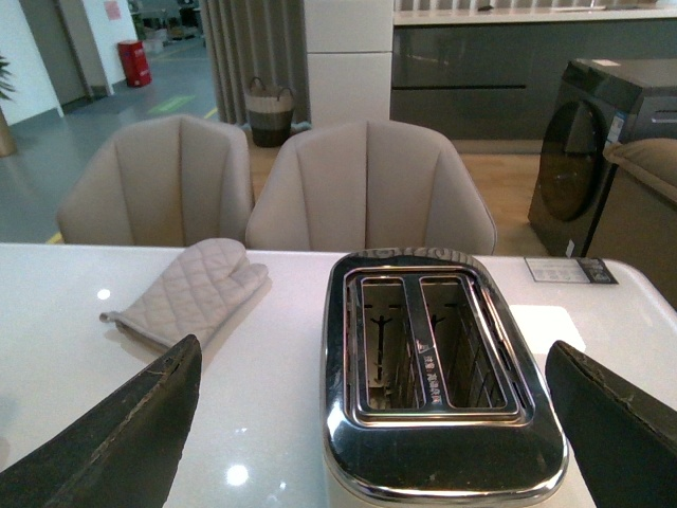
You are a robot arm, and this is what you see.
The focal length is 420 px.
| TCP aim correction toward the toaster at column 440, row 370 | 2.5 in right / 5.7 in down. |
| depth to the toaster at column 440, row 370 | 11.6 in. |
